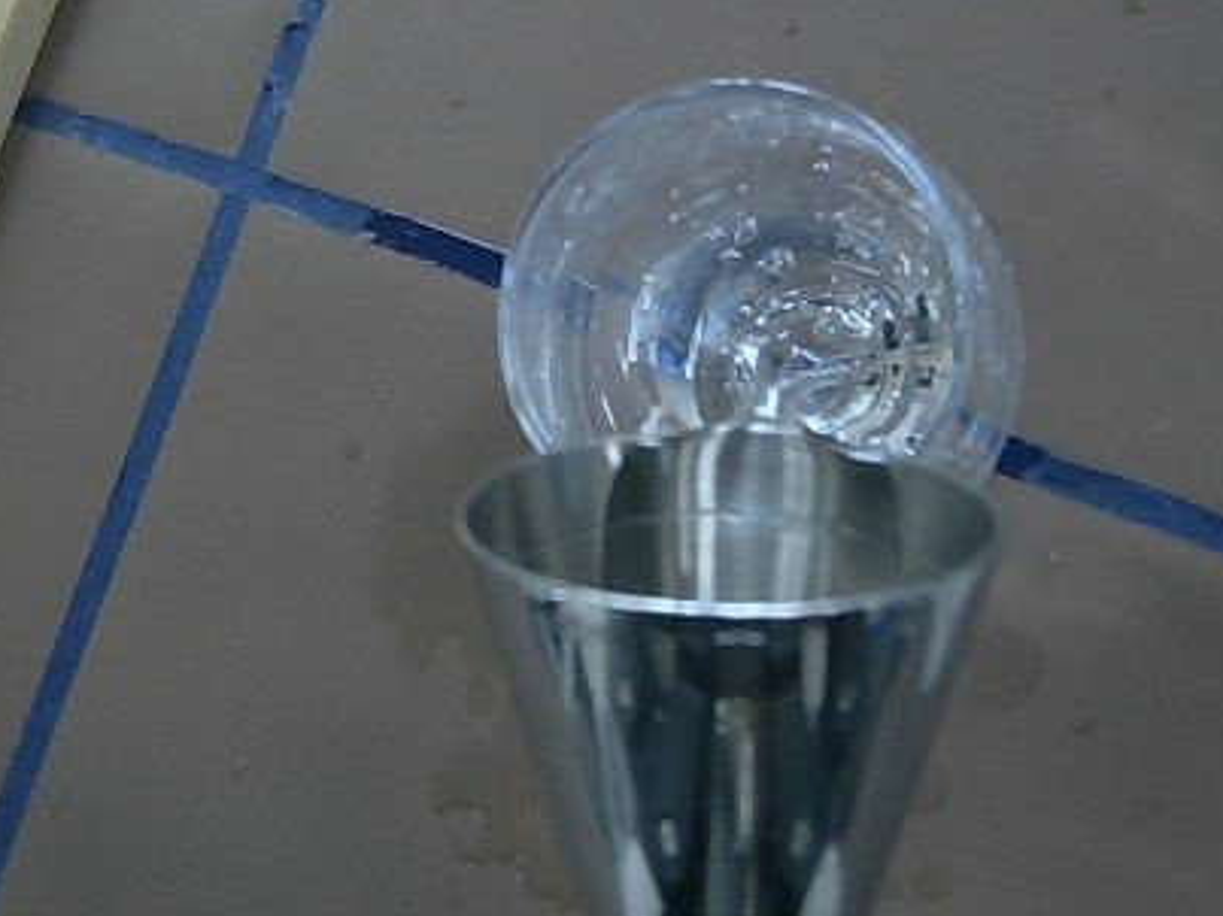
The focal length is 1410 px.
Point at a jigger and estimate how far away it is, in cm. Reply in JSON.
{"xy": [729, 608], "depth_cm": 15.1}
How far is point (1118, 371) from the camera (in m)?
0.357
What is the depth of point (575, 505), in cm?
19.7
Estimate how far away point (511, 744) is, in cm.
38.2
